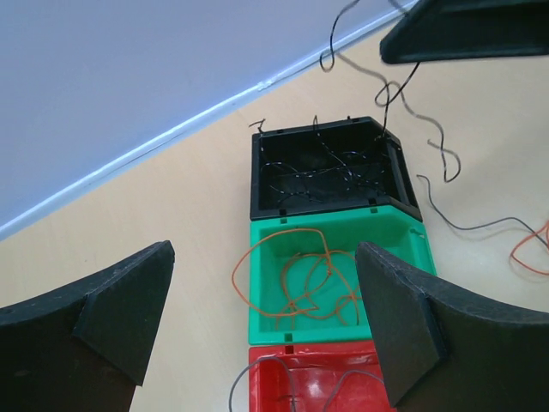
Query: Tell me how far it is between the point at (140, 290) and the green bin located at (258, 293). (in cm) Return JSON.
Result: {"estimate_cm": 18.9}
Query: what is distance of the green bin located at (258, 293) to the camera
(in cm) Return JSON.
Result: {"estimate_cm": 29.7}
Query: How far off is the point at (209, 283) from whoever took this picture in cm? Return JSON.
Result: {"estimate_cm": 39.5}
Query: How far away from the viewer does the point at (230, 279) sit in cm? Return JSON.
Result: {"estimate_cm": 39.3}
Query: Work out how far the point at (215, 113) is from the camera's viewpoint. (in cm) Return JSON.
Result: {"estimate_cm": 55.2}
